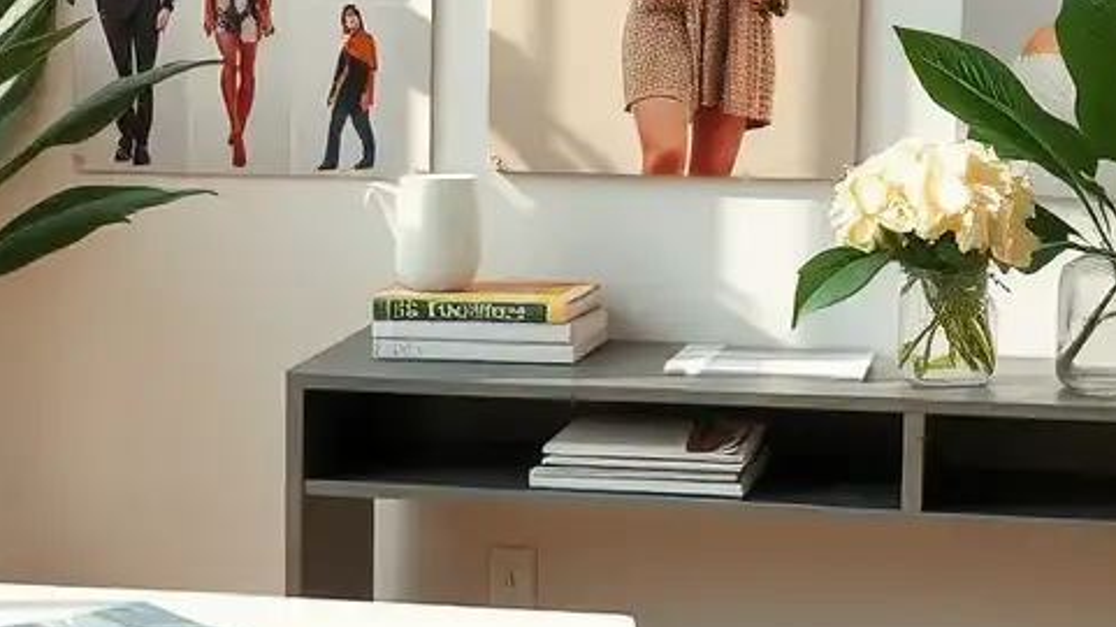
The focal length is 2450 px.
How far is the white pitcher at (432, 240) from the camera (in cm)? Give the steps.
Opposite edges: (424, 173), (424, 292)
True size ≈ 18.6 cm
Apparent size = 292 − 173 = 119 px
Depth = focal length × true size / apparent size = 2450 × 18.6 / 119 = 382.9 cm
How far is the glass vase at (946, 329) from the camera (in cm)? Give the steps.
Opposite edges: (946, 275), (946, 386)
True size ≈ 16.2 cm
Apparent size = 386 − 275 = 111 px
Depth = focal length × true size / apparent size = 2450 × 16.2 / 111 = 357.6 cm
